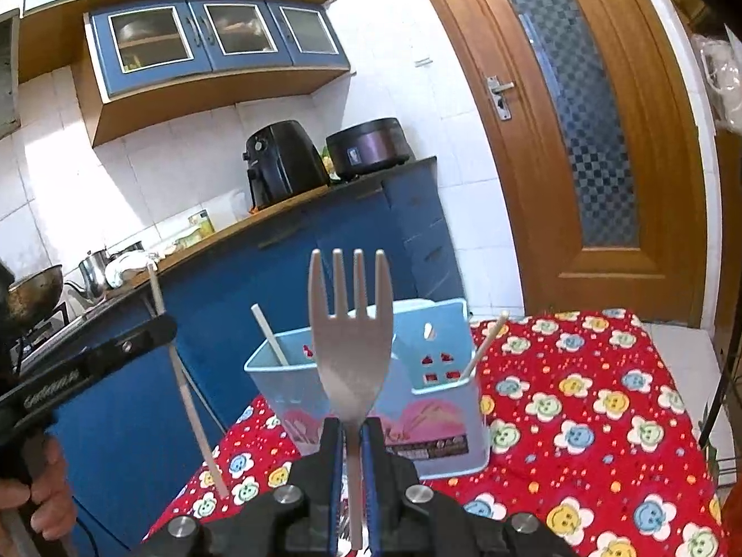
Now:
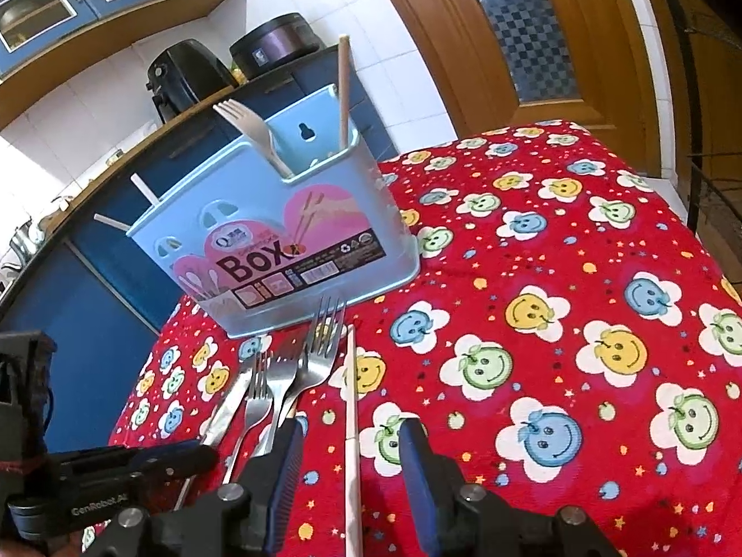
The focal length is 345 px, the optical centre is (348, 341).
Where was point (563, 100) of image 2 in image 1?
[622, 247]
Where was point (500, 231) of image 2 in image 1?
[557, 439]
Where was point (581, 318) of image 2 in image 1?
[599, 529]
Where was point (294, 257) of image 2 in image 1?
[398, 441]
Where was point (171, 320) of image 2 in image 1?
[242, 422]
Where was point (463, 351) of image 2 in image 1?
hidden
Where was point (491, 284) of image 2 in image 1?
[542, 490]
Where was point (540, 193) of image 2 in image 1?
[595, 405]
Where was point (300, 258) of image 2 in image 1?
[402, 442]
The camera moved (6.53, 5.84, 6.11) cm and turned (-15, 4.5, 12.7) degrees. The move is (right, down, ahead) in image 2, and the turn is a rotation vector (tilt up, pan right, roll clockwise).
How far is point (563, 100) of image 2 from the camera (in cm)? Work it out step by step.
In image 1: (622, 247)
Lens distortion: too large to triangulate
Estimated depth ≈ 84.7 cm
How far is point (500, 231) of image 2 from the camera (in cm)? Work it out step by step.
In image 1: (557, 439)
Lens distortion: too large to triangulate
Estimated depth ≈ 23.2 cm
